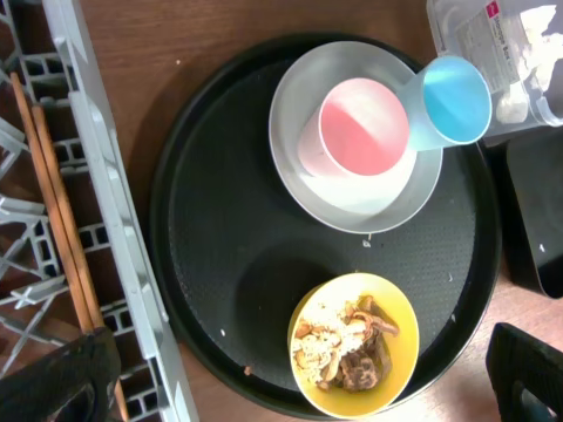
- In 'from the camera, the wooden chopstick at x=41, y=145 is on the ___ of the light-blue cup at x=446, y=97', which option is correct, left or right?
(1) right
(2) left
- 2
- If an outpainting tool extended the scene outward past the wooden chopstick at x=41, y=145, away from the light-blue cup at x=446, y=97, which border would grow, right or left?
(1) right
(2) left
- 2
